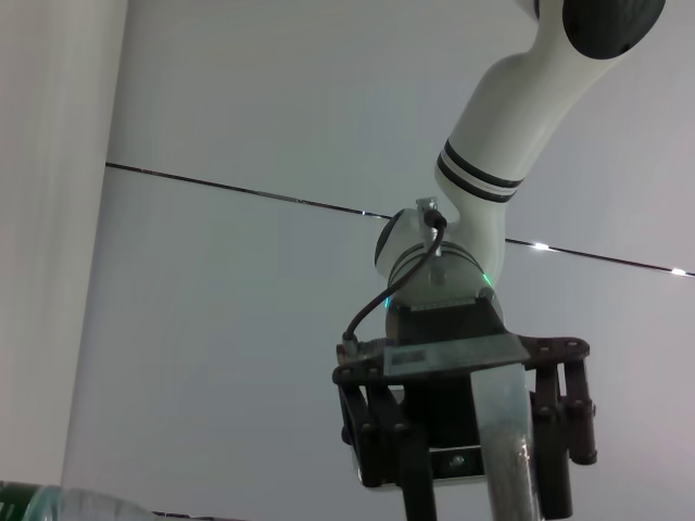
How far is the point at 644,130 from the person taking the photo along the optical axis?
77.6 centimetres

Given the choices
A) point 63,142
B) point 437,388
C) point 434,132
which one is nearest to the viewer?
point 437,388

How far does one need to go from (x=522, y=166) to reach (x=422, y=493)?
245 millimetres

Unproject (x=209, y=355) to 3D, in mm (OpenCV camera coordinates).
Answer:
(-170, 109, 769)

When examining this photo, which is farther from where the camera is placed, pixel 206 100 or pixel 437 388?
pixel 206 100

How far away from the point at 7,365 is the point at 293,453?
0.387 m

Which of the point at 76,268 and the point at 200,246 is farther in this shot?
the point at 200,246

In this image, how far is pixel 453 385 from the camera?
30.0 centimetres

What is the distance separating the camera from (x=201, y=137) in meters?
0.722

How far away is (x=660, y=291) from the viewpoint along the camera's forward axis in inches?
31.88

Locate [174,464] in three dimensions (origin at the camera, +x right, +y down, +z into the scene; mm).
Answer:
(-215, 240, 787)

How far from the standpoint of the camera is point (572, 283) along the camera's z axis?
31.41 inches

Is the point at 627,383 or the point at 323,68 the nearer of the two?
the point at 323,68

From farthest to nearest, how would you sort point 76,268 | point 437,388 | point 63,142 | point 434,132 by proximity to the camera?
point 434,132 → point 76,268 → point 63,142 → point 437,388

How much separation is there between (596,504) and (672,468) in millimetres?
108

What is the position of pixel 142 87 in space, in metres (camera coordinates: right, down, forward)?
(-0.227, -0.187, 0.708)

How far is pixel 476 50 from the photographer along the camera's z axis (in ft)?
2.410

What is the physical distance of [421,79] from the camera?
0.733 meters

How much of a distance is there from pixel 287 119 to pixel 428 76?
164mm

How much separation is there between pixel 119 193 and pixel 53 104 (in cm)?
24.0

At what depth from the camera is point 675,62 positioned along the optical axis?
76.7 centimetres

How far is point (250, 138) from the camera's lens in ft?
2.384

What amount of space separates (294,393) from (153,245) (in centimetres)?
23.8
